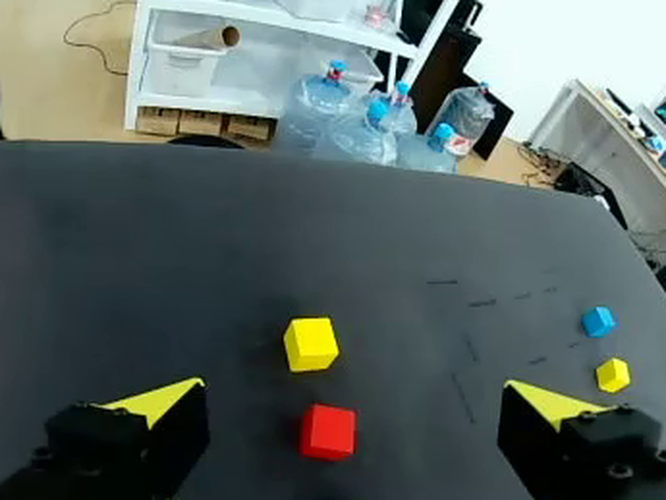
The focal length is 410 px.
Query: gripper aperture needed for the yellow cube located at (309,340)? (Unit: cm) A rough figure will do. Answer in JSON.
Result: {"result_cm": 4}
Query: Looking at this photo, what's the depth of the yellow cube located at (309,340)? (Unit: cm) A rough figure will do. Answer in JSON.
Result: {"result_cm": 29}
